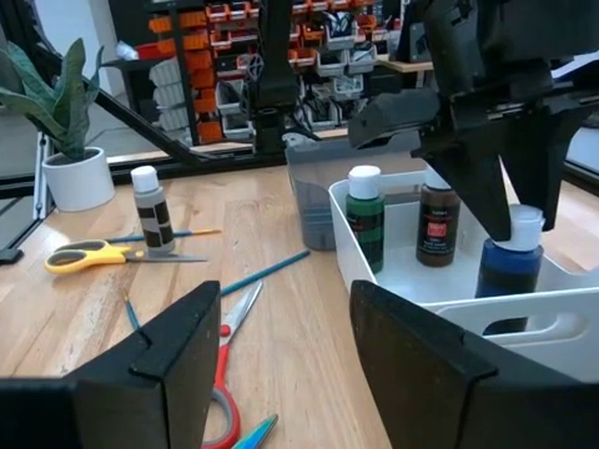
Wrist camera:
What is the separation between the fingertips and the white cap at x=363, y=175? No need to be exact.
=> around 26 centimeters
Identify whether the yellow scissors is left or right of the gripper in the image.
=> left
How far is the yellow scissors in front of your fingers, counting only the gripper's forward direction? No need to be exact.
=> around 33 centimeters
